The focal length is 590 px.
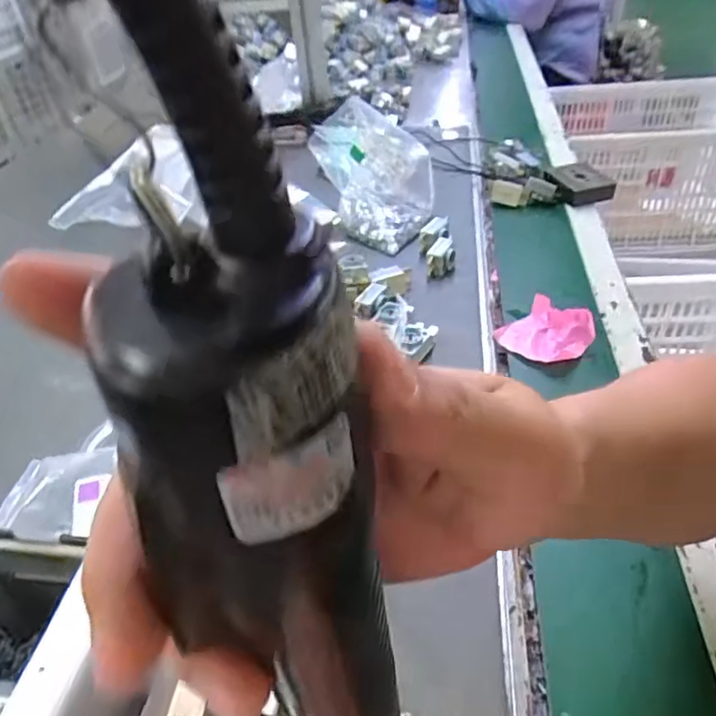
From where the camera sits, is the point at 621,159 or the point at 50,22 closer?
the point at 621,159

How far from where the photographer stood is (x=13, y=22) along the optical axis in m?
2.078

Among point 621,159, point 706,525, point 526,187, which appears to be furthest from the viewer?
point 621,159

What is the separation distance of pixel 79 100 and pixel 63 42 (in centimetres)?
20.7

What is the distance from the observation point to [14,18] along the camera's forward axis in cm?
207.6

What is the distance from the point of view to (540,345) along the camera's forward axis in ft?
1.915

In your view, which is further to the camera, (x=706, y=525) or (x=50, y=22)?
(x=50, y=22)

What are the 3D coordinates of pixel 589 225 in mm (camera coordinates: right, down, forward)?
(311, -177, 787)

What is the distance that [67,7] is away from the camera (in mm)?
2031

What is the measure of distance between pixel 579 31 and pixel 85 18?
1699 mm

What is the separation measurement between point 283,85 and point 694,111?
1.395 m

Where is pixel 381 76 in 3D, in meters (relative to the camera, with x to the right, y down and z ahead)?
(0.049, -0.591, 1.229)

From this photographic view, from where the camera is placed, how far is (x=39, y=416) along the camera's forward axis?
1.787 feet

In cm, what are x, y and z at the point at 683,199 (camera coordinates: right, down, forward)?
(80.4, -39.1, 144.8)

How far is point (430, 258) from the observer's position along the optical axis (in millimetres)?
626

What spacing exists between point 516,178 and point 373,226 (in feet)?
0.863

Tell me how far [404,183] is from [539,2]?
1555mm

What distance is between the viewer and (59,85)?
87.21 inches

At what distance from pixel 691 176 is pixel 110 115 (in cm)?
207.6

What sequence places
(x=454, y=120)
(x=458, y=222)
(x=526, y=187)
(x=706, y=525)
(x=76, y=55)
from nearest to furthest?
(x=706, y=525)
(x=458, y=222)
(x=526, y=187)
(x=454, y=120)
(x=76, y=55)

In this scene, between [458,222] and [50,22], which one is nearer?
[458,222]

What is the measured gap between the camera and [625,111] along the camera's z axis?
66.74 inches

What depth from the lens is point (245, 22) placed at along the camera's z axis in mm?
1094
